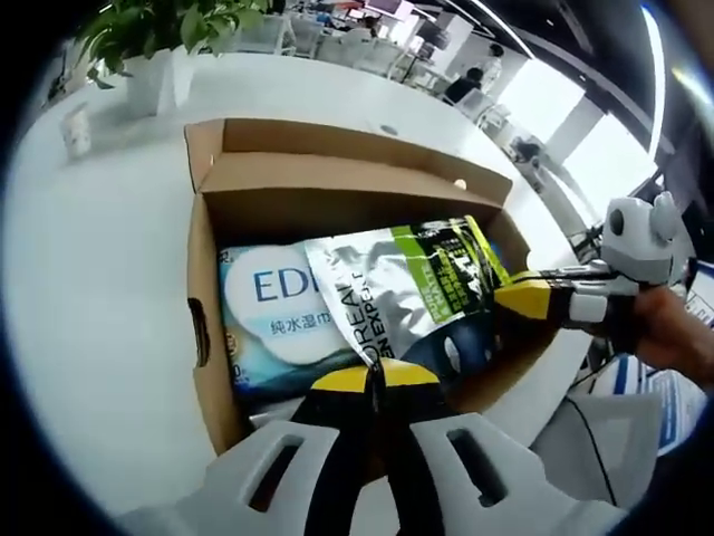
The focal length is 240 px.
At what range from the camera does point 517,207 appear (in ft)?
1.705

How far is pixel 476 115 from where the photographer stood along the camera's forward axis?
97.15 inches

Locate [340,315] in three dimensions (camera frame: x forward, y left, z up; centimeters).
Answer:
(12.4, 1.4, -3.0)

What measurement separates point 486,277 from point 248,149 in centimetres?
26.9

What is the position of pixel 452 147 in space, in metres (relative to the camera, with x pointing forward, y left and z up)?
(0.538, -0.220, 0.288)

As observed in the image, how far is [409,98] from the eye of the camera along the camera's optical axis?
0.698 m

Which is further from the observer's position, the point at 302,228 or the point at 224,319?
the point at 302,228

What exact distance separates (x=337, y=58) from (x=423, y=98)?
1989 mm

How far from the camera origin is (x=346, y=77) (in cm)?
59.8

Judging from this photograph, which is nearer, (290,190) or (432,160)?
(290,190)

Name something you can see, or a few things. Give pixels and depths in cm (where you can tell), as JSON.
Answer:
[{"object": "brown corrugated cardboard shoe box", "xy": [206, 302], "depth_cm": 8.8}, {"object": "soft silver-and-green printed foil pouch", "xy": [418, 290], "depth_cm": 14.8}, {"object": "white round table", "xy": [89, 290]}]

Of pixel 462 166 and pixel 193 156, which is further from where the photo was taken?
pixel 462 166

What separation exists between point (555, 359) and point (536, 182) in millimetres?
4525

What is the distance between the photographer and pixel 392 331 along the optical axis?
0.129m

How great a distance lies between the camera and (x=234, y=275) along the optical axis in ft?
0.385

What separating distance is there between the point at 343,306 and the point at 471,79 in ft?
12.197

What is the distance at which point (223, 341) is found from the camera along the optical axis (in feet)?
0.328

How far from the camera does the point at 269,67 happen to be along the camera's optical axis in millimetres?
469
